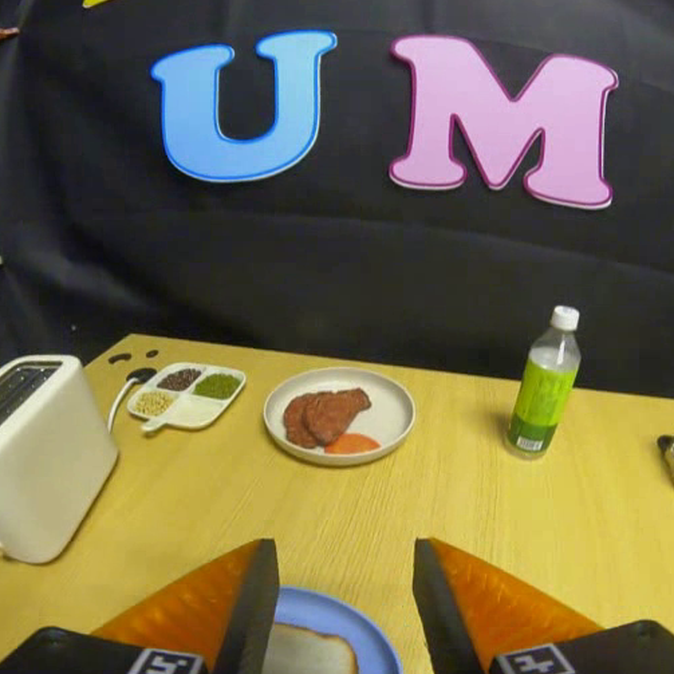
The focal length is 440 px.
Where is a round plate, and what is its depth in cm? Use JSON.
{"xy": [383, 421], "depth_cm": 58.8}
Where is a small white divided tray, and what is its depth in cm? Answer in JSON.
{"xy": [193, 410], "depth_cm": 59.2}
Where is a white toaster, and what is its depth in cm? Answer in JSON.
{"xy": [20, 450], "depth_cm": 31.3}
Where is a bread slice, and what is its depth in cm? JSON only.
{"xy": [312, 658], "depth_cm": 26.8}
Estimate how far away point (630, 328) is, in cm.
66.4
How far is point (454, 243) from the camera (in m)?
0.65
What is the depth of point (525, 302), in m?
0.68
